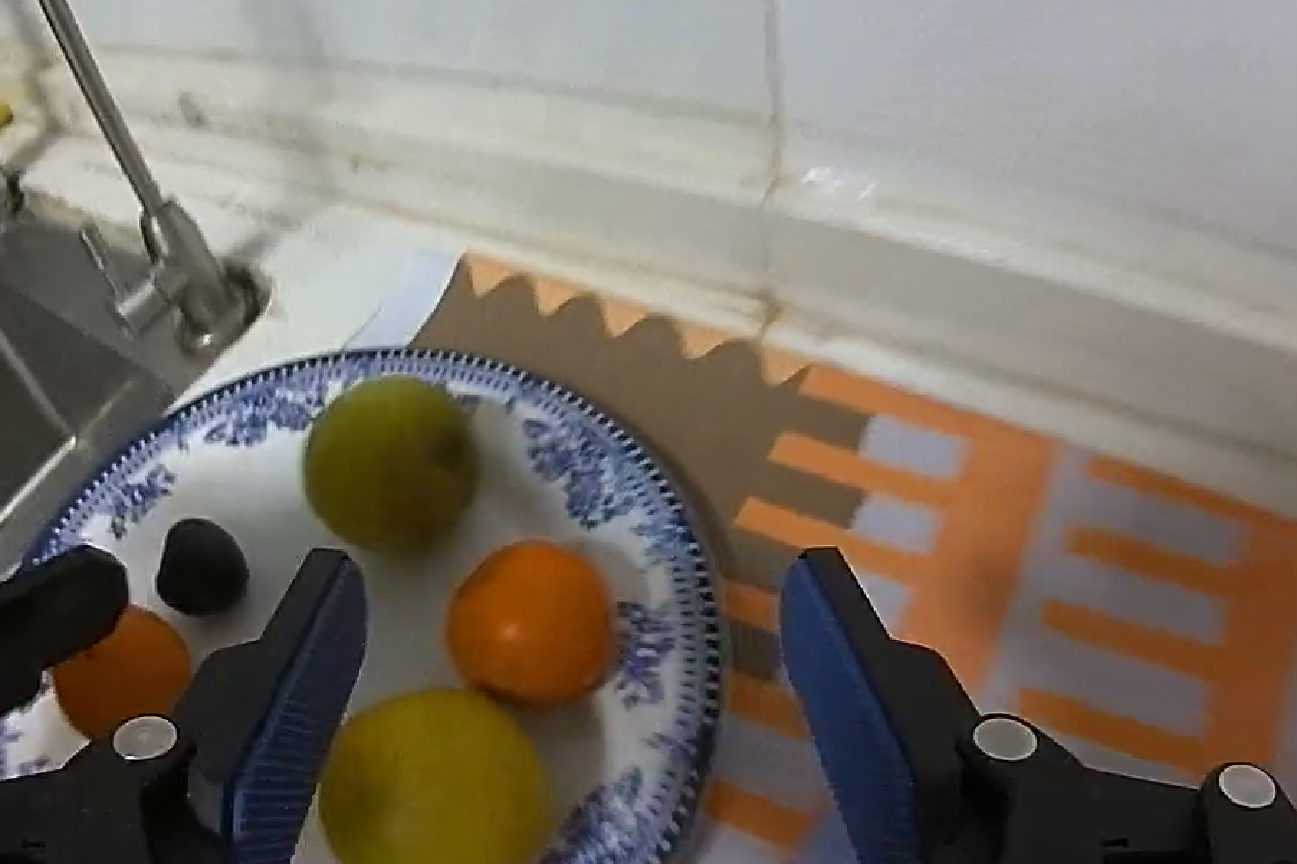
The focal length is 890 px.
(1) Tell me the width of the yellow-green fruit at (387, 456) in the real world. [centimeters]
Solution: approx. 4.8cm
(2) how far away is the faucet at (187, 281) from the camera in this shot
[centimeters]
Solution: approx. 34.4cm
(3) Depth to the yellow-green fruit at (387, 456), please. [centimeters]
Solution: approx. 23.0cm
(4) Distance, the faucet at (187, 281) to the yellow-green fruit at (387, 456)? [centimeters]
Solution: approx. 16.7cm
